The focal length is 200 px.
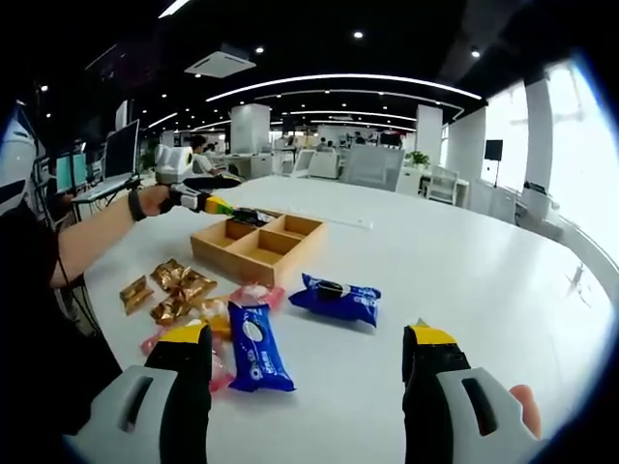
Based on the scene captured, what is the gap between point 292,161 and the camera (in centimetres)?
367.7

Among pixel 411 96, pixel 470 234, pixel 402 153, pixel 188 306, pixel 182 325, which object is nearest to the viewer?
pixel 182 325

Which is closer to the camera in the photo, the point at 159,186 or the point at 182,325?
the point at 182,325

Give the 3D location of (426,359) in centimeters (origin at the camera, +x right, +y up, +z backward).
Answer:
(5.2, -5.5, -6.7)

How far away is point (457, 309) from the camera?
0.248m

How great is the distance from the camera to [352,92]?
4.091 meters

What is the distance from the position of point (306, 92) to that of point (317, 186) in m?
4.764

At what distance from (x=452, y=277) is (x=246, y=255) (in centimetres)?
41.2

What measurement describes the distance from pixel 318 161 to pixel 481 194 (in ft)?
15.314

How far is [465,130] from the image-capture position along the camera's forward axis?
3441 millimetres

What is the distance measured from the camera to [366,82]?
3687 mm

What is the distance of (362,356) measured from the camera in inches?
7.71

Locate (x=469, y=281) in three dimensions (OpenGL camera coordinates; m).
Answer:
(0.329, -0.095, -0.311)

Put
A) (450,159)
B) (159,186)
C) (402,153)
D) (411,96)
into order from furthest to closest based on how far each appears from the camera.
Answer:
(450,159) > (411,96) > (402,153) > (159,186)

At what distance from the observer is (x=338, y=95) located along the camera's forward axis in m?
4.638

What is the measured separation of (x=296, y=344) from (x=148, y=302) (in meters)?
0.239

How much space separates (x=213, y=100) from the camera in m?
4.151

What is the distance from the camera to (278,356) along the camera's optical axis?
0.562 feet

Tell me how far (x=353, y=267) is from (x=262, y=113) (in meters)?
5.766

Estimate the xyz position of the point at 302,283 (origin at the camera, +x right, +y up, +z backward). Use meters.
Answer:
(-0.009, -0.077, -0.317)

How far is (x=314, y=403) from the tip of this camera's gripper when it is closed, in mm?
105

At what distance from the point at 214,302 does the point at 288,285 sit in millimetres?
119

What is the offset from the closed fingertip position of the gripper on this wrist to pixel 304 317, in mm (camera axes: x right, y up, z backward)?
(-16, -53, -125)

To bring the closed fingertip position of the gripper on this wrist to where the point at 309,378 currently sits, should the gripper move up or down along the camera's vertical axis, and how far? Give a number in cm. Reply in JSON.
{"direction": "down", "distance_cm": 9.2}

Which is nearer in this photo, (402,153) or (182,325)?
(182,325)

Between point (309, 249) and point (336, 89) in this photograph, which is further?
point (336, 89)

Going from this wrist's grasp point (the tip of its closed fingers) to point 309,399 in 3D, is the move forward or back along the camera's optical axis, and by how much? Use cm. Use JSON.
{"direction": "forward", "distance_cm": 2.0}
